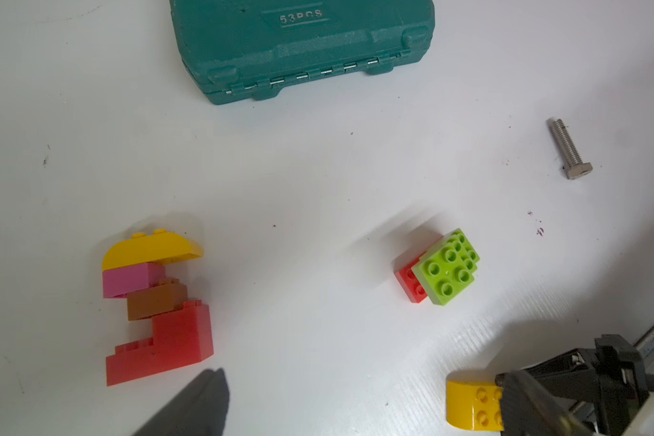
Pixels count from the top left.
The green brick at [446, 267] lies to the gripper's right.
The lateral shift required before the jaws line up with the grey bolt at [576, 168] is 22.5 cm right.
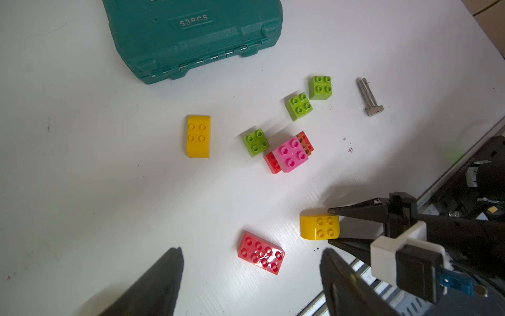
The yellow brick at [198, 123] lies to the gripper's left.
